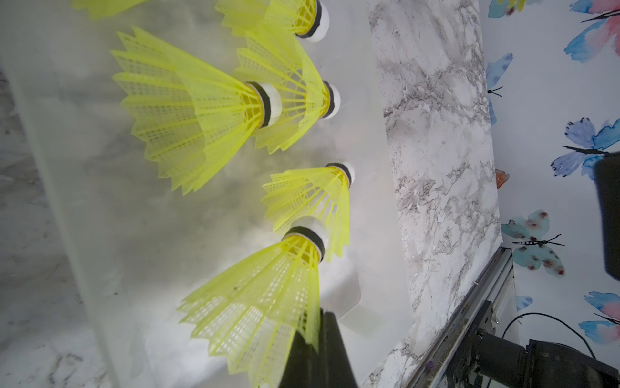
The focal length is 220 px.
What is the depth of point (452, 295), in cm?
35.7
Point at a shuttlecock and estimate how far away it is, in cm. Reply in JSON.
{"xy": [298, 16], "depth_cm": 13.8}
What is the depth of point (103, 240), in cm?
10.9
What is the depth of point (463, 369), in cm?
34.5
